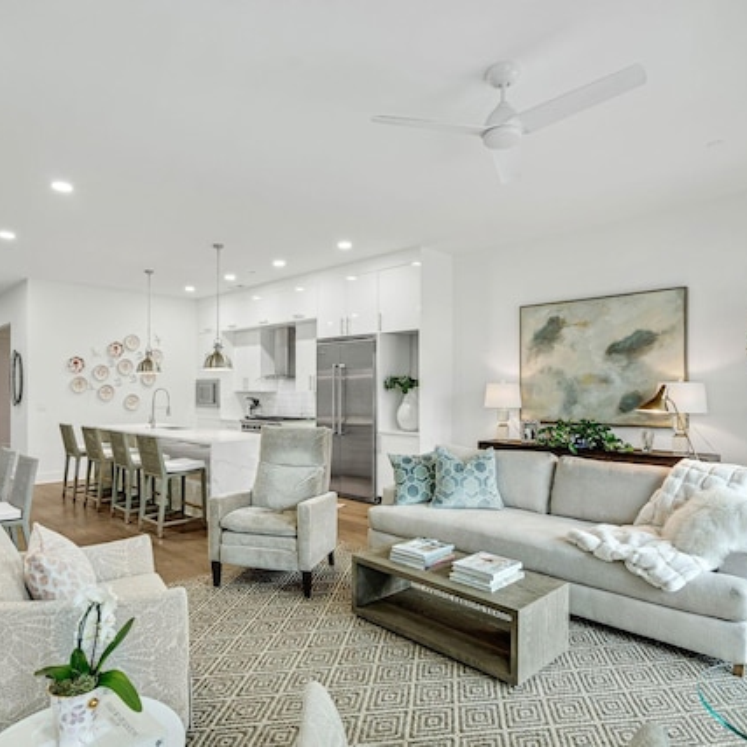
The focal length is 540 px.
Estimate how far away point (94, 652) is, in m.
1.372
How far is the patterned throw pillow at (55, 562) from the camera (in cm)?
190.5
